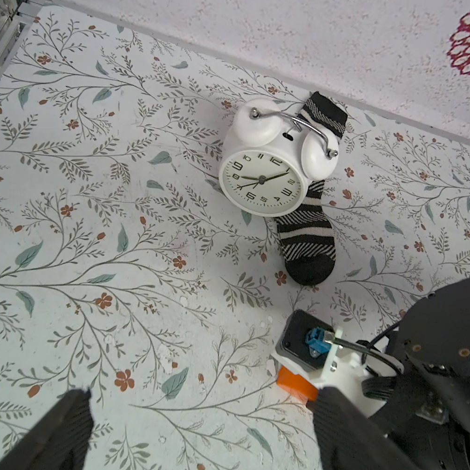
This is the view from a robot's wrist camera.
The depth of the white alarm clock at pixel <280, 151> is 12 inches.
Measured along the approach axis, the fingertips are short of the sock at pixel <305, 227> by 12 inches.
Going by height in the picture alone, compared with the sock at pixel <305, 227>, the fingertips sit lower.
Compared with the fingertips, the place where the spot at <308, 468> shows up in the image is lower.
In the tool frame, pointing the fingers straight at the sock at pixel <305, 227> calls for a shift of 5 inches right and 4 inches down.
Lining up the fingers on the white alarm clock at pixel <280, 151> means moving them 3 inches right and 1 inch up.
